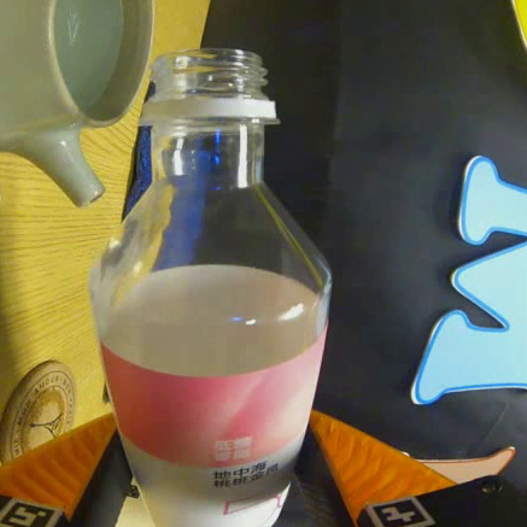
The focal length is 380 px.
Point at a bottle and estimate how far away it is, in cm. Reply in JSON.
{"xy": [210, 276], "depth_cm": 7.3}
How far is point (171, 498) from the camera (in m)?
0.091
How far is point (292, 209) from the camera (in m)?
0.421
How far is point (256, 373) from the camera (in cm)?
7.2
